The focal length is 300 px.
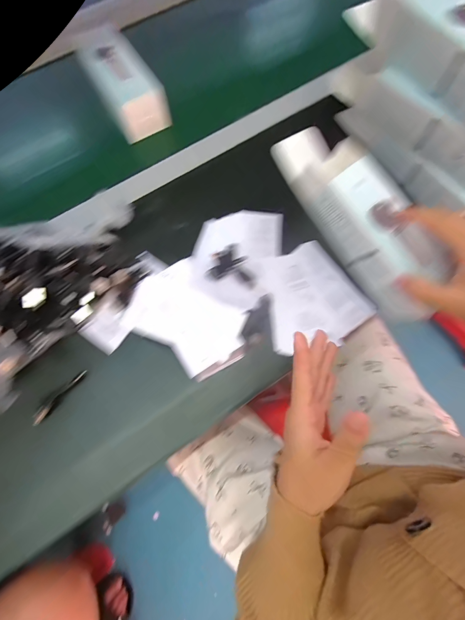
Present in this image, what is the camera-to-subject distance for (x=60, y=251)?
1.079ft

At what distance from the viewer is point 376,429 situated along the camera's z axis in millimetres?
475

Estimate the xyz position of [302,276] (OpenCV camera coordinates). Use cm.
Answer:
(8.8, -4.2, 38.5)

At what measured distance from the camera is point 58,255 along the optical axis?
1.071ft

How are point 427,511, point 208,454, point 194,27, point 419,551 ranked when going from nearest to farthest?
1. point 419,551
2. point 427,511
3. point 208,454
4. point 194,27

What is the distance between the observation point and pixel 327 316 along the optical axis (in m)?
0.371

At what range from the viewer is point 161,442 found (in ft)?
1.107

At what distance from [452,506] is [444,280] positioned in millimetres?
191

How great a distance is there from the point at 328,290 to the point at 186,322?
183mm

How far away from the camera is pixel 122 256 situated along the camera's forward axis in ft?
1.185

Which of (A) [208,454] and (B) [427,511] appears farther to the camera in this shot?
(A) [208,454]

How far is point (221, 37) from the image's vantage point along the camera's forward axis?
643 mm

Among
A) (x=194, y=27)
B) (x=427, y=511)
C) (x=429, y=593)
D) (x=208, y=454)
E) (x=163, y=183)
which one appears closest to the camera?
(x=429, y=593)

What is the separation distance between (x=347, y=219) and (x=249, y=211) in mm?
139

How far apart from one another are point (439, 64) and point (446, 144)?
0.081 metres

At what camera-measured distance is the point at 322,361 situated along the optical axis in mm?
295

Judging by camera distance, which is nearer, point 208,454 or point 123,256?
point 123,256

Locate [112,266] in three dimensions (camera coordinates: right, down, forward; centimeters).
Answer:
(-14.2, -5.1, 35.8)

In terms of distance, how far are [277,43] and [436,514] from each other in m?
0.886

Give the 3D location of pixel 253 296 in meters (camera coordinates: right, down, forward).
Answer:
(0.025, -0.016, 0.364)

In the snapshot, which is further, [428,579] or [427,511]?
[427,511]

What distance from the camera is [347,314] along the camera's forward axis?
14.58 inches
